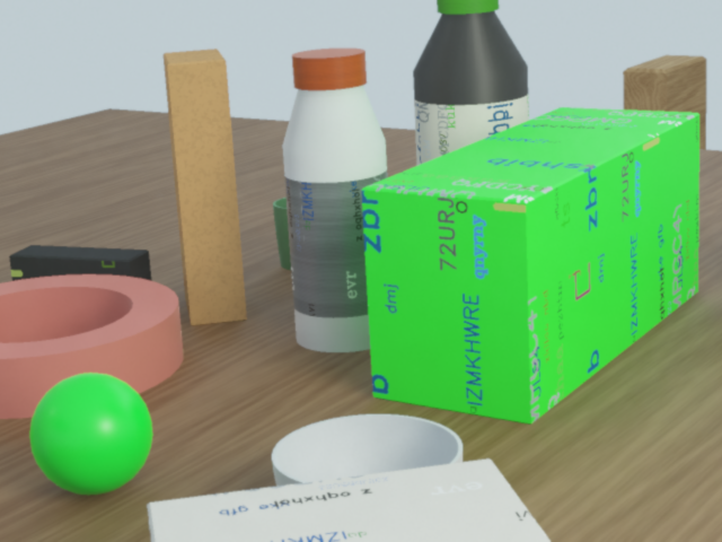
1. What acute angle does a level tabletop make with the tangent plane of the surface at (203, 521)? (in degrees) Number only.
0
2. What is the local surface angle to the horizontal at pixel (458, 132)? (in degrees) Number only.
90
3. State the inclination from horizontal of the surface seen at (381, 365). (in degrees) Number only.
90
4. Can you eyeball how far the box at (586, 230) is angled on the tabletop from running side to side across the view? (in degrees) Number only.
58
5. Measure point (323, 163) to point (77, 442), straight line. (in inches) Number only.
6.9
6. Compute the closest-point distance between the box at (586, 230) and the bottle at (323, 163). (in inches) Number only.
1.1
